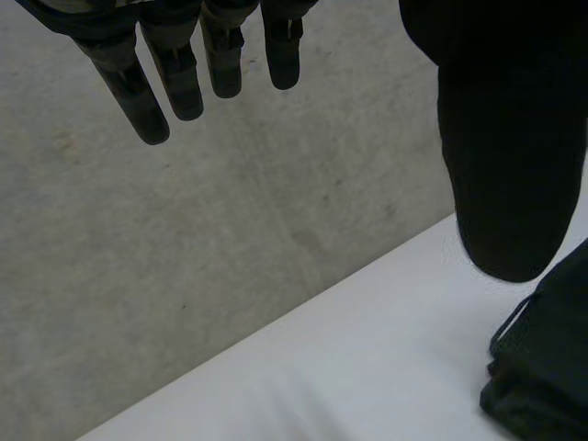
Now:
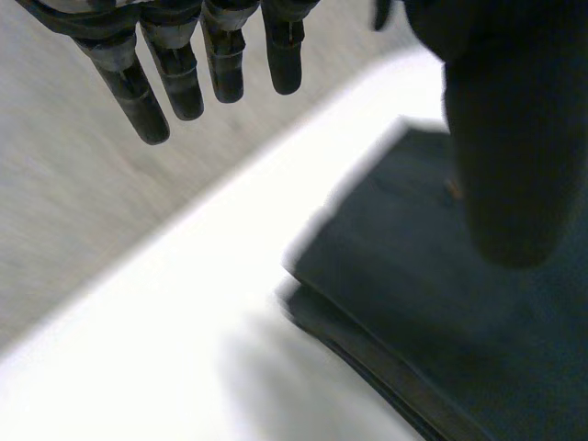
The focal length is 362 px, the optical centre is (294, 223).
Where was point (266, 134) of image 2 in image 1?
[416, 219]
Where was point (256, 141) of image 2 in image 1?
[405, 225]
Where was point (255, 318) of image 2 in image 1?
[432, 411]
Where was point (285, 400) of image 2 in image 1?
out of view
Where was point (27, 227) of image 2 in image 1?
[199, 276]
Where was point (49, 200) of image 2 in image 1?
[220, 255]
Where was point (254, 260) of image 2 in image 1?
[418, 346]
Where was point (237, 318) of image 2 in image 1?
[408, 406]
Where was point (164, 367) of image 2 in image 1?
out of view
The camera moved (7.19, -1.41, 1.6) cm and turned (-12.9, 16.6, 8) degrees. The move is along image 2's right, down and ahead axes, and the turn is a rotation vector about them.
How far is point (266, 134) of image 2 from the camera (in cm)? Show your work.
Match in image 1: (416, 219)
Lens distortion: small
With the camera's turn undone = (416, 219) rotated by (12.9, -16.6, -8) degrees = (301, 128)
Shift in x = 301 - 266 = 35 px
Pixels from centre = 301 - 294 = 7 px
Depth = (focal length · move right - pixels from centre · move ahead) / shift = (362 · 7.19 - 7 · 1.6) / 35 = (2602.78 - 11.2) / 35 = 2591.58 / 35 = 74.0 cm
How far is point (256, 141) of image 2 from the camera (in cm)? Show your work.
Match in image 1: (405, 225)
Lens distortion: small
With the camera's turn undone = (405, 225) rotated by (12.9, -16.6, -8) degrees = (292, 136)
Shift in x = 292 - 256 = 36 px
Pixels from centre = 292 - 294 = -2 px
Depth = (focal length · move right - pixels from centre · move ahead) / shift = (362 · 7.19 - (-2) · 1.6) / 36 = (2602.78 - (-3.2)) / 36 = 2605.98 / 36 = 72.4 cm
